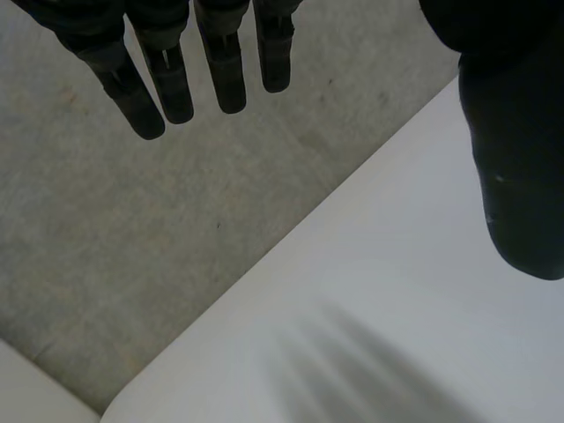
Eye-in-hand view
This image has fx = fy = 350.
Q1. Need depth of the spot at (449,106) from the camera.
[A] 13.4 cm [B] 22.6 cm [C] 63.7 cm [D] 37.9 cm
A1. [C] 63.7 cm

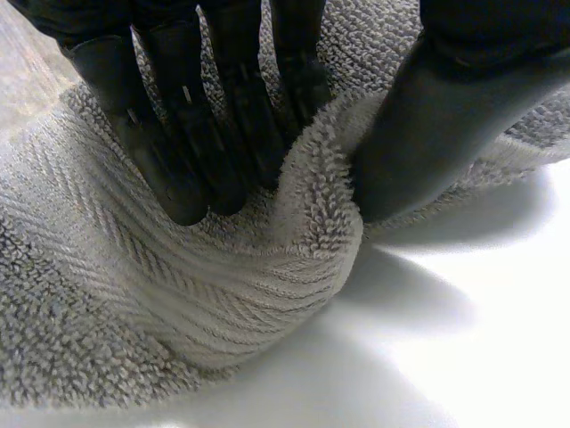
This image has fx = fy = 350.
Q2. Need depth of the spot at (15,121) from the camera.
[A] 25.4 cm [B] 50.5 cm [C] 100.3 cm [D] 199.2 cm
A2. [B] 50.5 cm

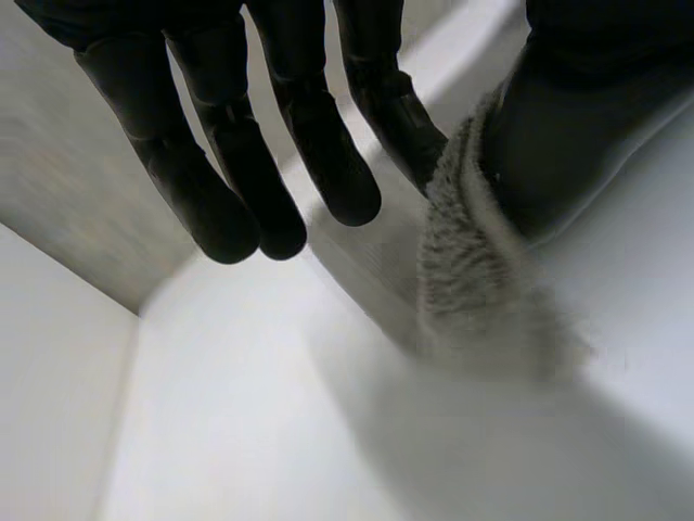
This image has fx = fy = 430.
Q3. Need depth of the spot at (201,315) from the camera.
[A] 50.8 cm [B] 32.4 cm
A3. [A] 50.8 cm

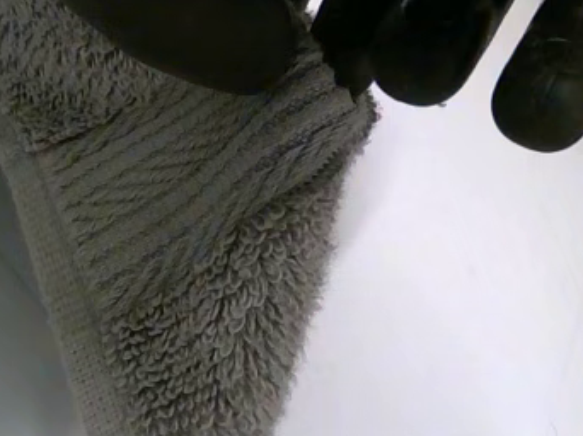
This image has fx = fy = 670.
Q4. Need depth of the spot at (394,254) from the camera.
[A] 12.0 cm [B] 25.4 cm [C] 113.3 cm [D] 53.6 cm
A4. [B] 25.4 cm

